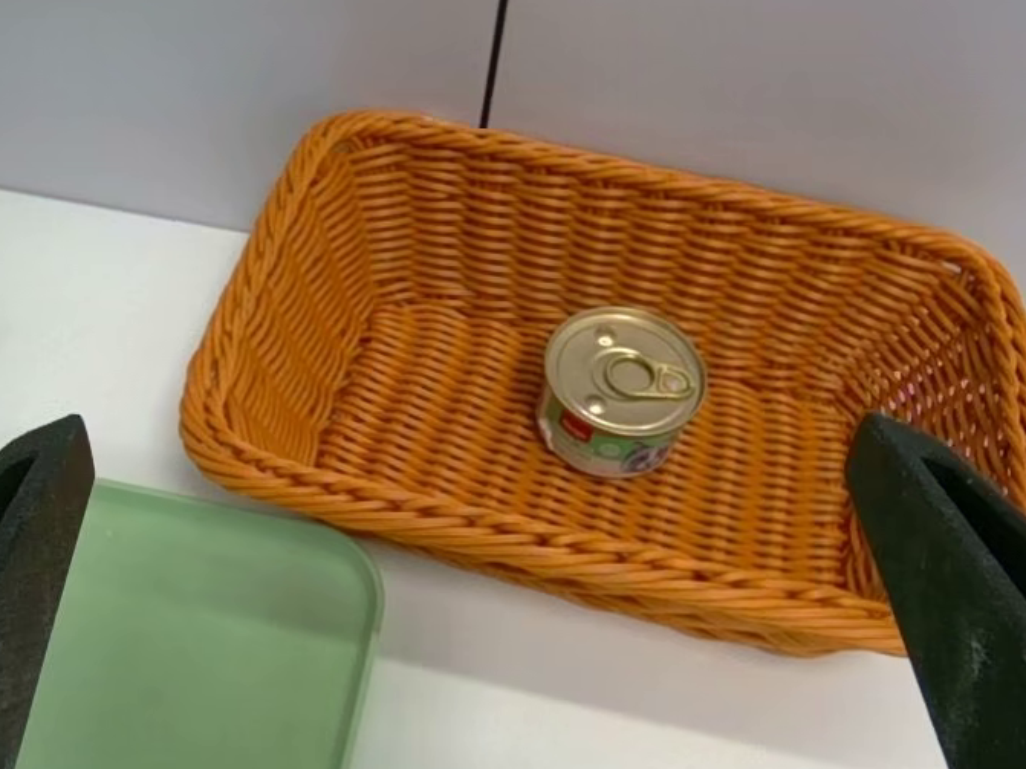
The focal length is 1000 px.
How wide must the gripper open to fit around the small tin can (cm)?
6.2 cm.
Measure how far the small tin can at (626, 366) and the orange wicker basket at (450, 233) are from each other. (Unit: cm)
10.3 cm.
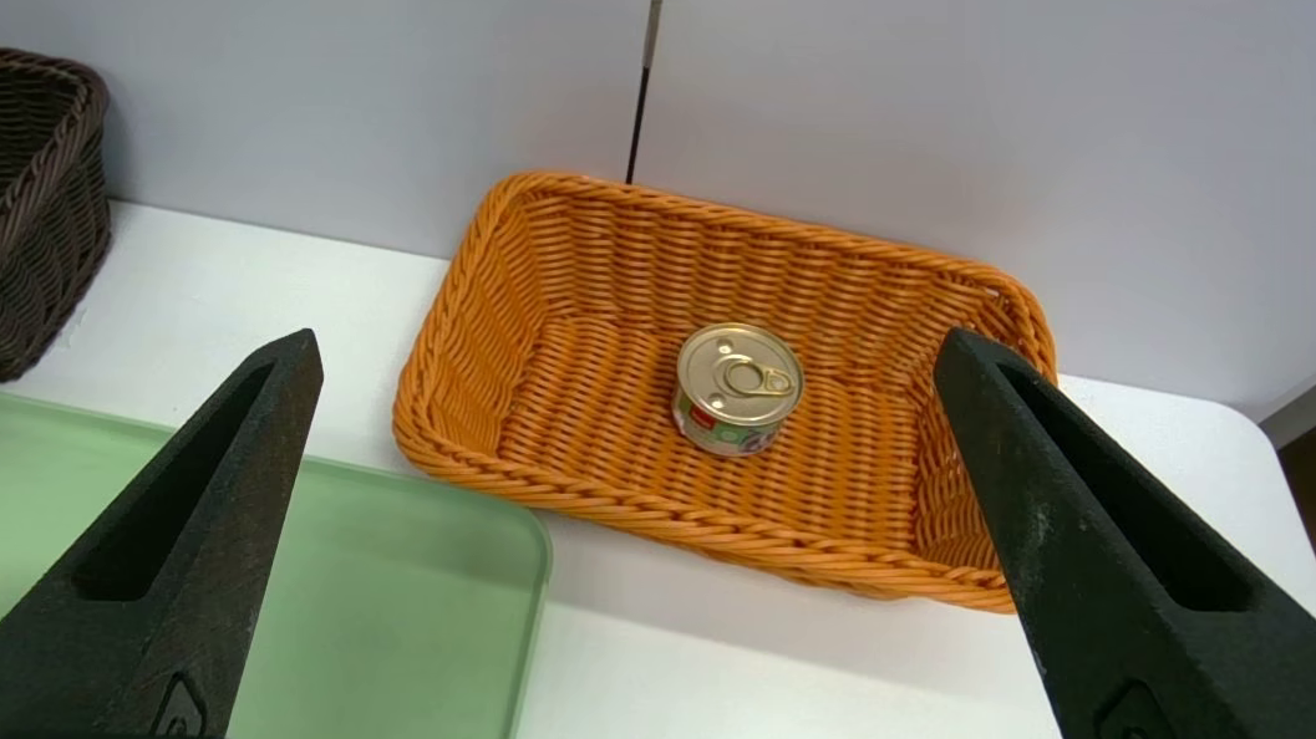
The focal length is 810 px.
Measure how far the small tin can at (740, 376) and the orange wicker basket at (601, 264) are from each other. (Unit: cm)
10.5 cm.
